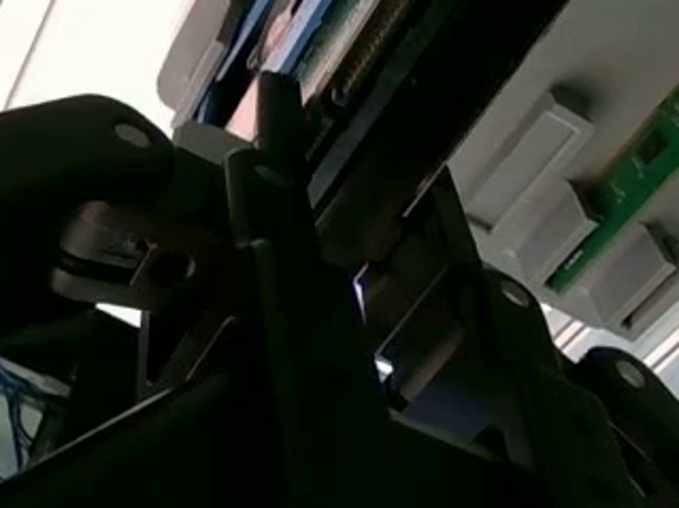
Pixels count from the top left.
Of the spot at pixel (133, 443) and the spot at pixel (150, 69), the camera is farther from the spot at pixel (150, 69).
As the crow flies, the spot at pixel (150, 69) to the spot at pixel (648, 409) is 22.9 centimeters.
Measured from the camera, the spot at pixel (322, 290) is 9.6 centimeters away.
